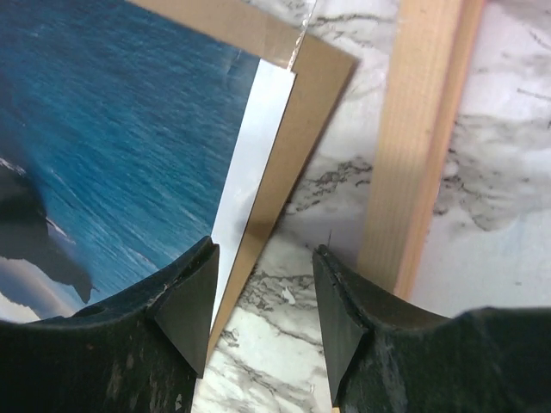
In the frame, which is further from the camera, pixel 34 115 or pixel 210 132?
pixel 34 115

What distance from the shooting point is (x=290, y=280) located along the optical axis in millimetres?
165

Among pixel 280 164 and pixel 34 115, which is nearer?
pixel 280 164

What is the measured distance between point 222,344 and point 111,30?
0.182 m

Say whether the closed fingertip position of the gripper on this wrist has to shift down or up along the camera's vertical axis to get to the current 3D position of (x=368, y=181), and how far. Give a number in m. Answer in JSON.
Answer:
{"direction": "up", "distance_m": 0.030}

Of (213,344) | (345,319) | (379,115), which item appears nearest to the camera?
(345,319)

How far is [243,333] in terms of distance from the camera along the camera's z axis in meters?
0.194

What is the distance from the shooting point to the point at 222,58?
138mm

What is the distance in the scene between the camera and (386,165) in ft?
0.392

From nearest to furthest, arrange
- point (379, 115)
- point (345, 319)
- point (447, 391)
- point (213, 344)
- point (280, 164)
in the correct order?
point (447, 391) → point (345, 319) → point (379, 115) → point (280, 164) → point (213, 344)

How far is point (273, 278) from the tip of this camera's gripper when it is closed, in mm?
26

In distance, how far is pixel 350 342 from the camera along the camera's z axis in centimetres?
7.3

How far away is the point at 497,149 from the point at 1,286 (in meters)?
0.439

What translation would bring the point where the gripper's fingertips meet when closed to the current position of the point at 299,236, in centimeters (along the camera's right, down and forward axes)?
(1.5, -0.7, 0.5)

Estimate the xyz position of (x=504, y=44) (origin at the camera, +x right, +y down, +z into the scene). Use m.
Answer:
(0.067, -0.049, 0.098)

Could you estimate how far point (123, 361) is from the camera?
0.199 feet

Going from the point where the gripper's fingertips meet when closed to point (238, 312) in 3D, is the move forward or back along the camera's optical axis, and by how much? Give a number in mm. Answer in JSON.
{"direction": "forward", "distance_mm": 41}

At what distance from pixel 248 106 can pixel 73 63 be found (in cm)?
11.3

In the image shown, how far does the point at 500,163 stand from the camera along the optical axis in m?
0.109

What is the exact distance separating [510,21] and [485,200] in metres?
0.055

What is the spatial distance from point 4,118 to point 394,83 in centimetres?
26.2

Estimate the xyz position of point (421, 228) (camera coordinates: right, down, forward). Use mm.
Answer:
(53, 7, 125)

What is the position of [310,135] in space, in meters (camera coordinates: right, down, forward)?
(0.013, -0.029, 0.133)

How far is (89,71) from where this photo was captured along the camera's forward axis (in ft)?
0.584

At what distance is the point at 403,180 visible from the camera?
11.8 centimetres

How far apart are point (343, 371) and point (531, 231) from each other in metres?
0.081

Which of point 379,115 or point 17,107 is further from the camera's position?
point 17,107
